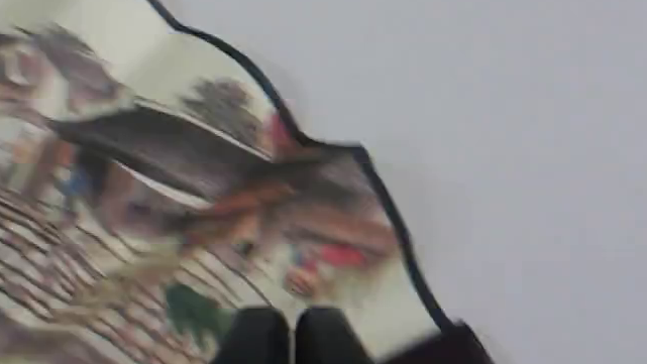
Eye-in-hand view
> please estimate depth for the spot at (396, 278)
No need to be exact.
27 cm.
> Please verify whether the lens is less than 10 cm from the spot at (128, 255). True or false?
False.
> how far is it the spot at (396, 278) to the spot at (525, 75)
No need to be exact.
9 cm.
